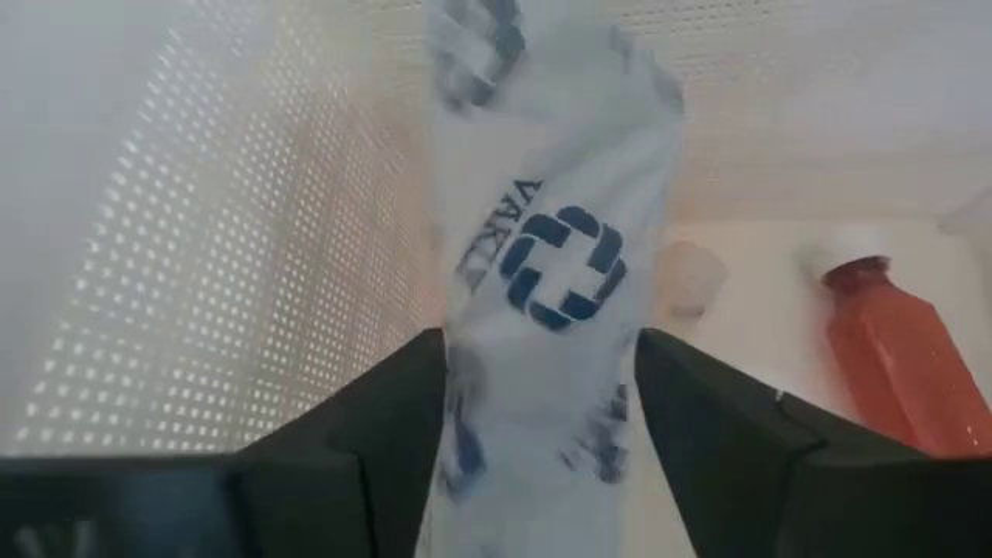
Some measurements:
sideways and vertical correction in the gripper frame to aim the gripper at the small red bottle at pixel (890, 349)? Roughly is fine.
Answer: right 17 cm, down 5 cm
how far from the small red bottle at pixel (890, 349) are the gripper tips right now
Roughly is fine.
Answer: around 20 cm
